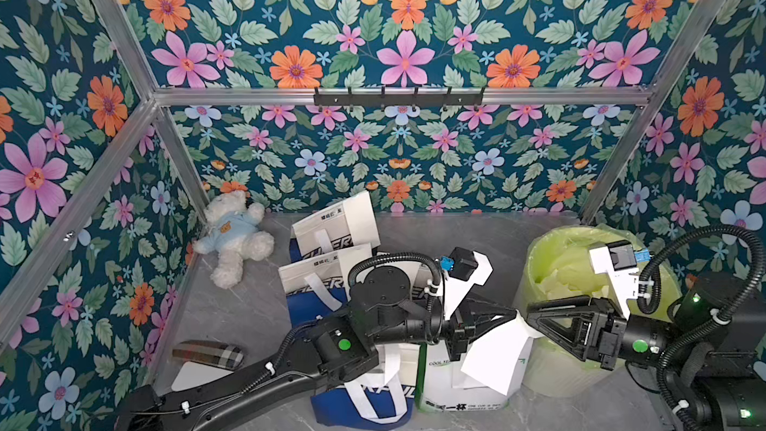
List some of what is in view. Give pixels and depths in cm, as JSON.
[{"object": "white teddy bear blue shirt", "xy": [235, 236], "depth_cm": 107.1}]
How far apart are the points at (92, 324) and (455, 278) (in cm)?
74.2
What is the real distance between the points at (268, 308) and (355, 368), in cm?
58.8
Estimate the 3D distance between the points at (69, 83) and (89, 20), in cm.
15.1
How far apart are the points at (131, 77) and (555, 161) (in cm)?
109.0
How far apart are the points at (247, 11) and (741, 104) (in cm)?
97.6
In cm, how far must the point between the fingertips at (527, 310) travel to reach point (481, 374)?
11.3
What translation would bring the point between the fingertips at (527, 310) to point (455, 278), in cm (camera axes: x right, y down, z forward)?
-10.1, -4.4, -3.1
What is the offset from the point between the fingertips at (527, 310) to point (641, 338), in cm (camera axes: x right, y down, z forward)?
10.8, 2.3, -6.3
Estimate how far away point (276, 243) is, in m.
1.028
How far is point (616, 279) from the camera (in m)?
0.472
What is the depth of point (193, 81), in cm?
93.7
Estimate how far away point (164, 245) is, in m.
1.050
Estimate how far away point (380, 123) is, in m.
1.029
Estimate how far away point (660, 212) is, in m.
0.963
